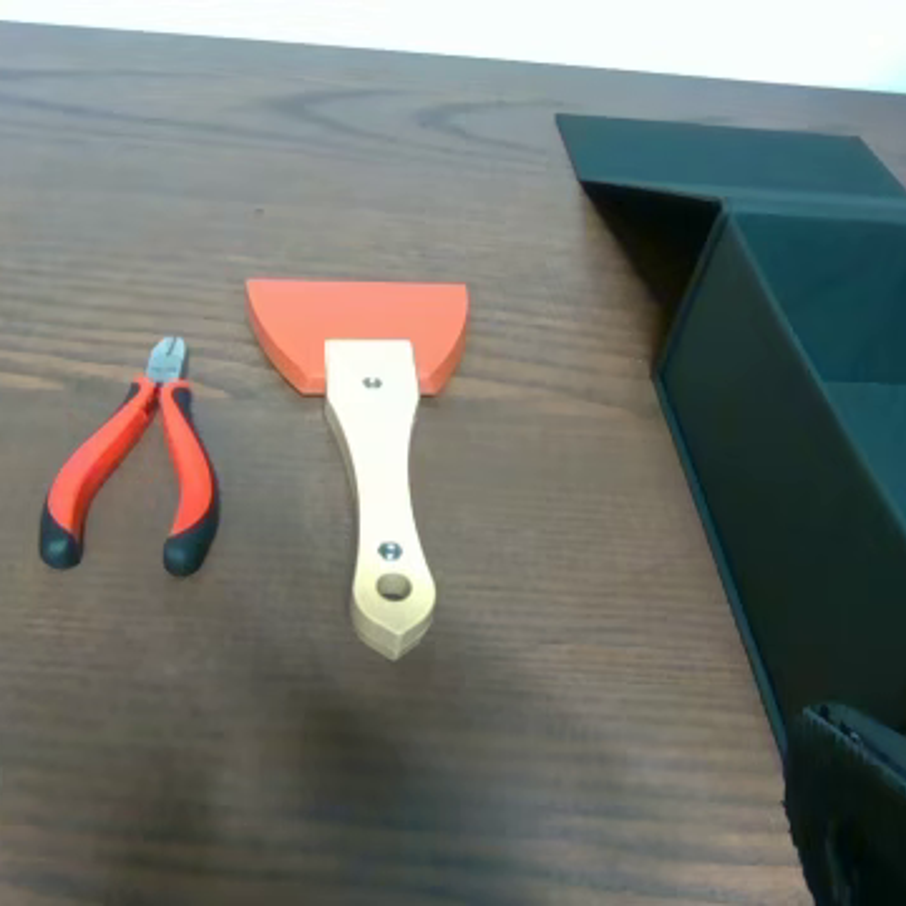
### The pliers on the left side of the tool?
Yes.

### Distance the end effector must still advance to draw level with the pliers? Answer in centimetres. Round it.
Estimated 21 cm.

